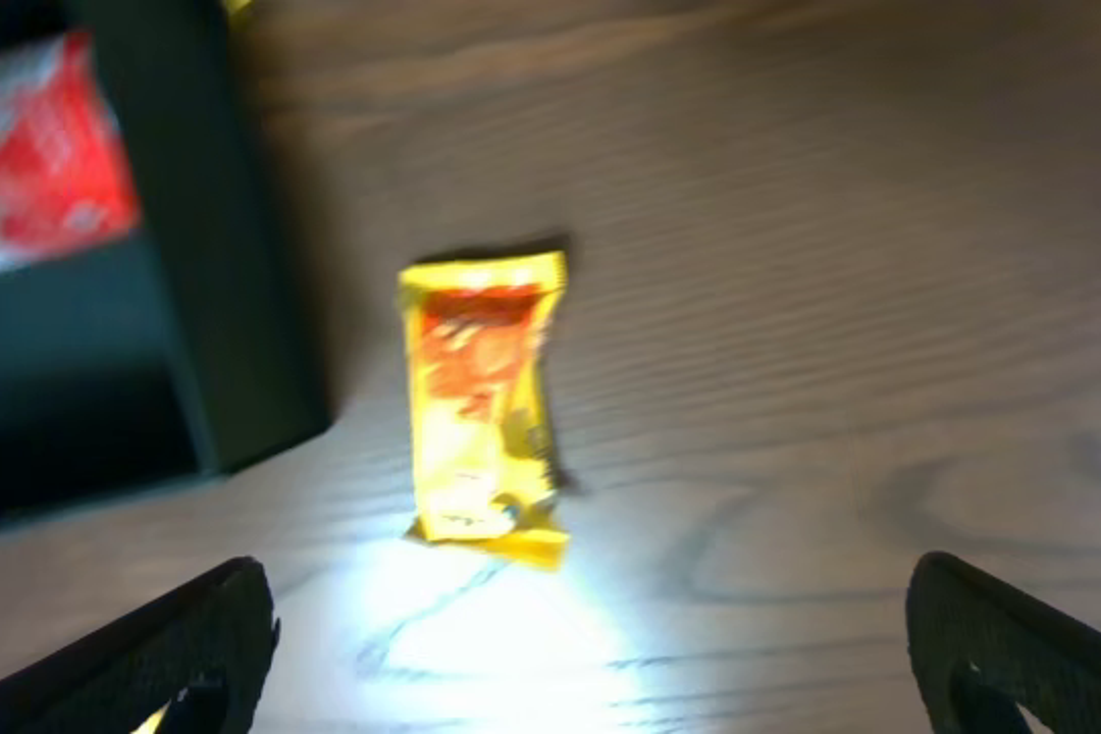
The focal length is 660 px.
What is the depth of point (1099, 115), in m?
0.248
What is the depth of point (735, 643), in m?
0.280
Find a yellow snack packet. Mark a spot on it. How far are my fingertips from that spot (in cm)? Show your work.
Where the fingertips would meet: at (577, 607), depth: about 9.5 cm
Yellow snack packet: at (478, 304), depth: about 25.2 cm
Forward = object depth - fingertip depth = 25.2 - 9.5 = 15.7 cm
Right of the fingertips: about -3.8 cm
Down from the fingertips: about -5.7 cm
Total distance = sqrt(forward^2 + right^2 + down^2) = sqrt(15.7^2 + (-3.8)^2 + (-5.7)^2) = 17.1 cm
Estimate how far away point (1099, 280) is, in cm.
25.5
